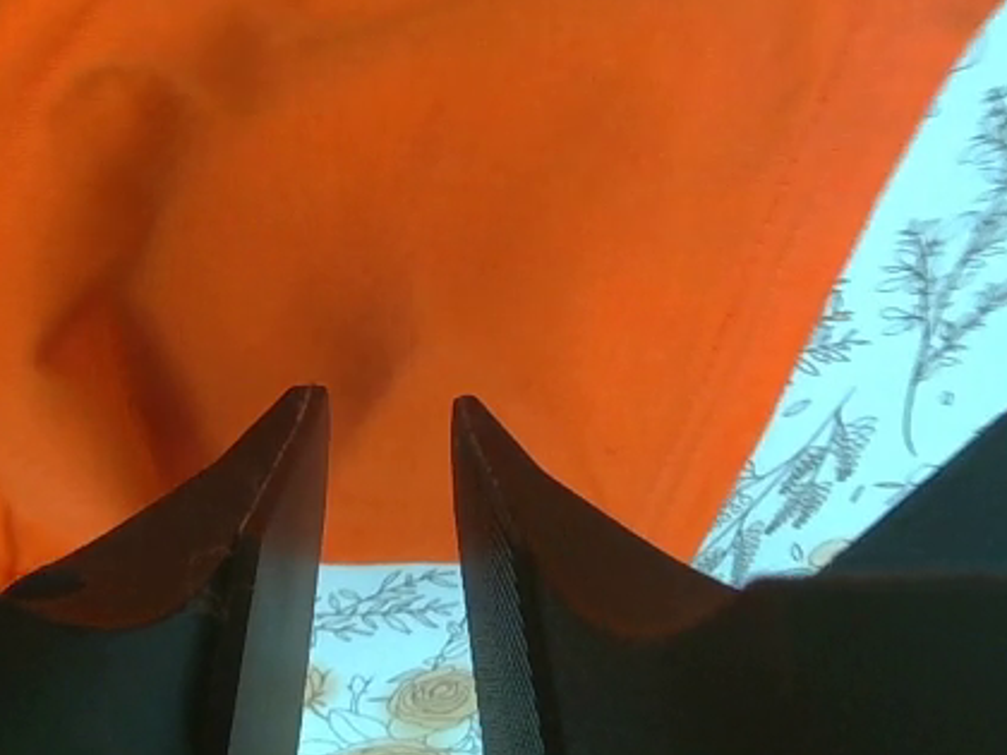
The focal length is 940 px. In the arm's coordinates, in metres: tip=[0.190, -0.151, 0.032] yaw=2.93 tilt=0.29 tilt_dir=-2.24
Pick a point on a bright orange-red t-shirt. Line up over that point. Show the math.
Bright orange-red t-shirt: at (130, 73)
Spot straight below the gripper: (369, 337)
Gap right in the picture ~ -0.033 m
Gap up in the picture ~ 0.050 m
Picture right, in the arm's axes = (cos(yaw), sin(yaw)) = (cos(2.93), sin(2.93)) = (-0.978, 0.210)
Picture up, in the arm's axes = (-sin(yaw), cos(yaw)) = (-0.210, -0.978)
Move = gap right * picture right + gap up * picture up = -0.033 * (-0.978, 0.210) + 0.050 * (-0.210, -0.978) = (0.022, -0.056) m
Target = tip + move = (0.190, -0.151) + (0.022, -0.056) = (0.212, -0.207) m
Distance to move = sqrt(0.022**2 + (-0.056)**2) = 0.060 m
Lined up already (within 0.02 m)? 0.060 >= 0.02, so no
